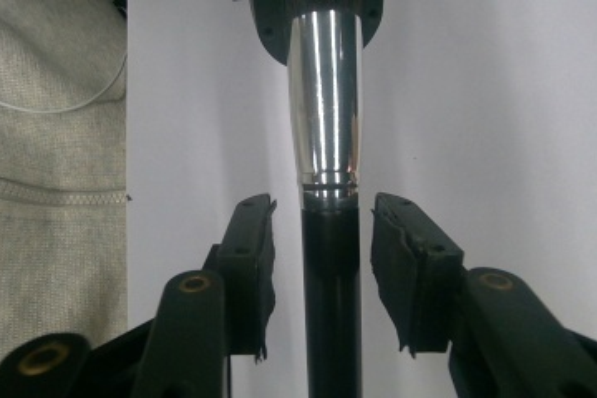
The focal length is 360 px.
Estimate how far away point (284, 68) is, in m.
0.185
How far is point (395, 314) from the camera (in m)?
0.083
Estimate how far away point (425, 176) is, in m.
0.172
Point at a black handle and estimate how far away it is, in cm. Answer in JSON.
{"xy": [330, 281], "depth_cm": 7.9}
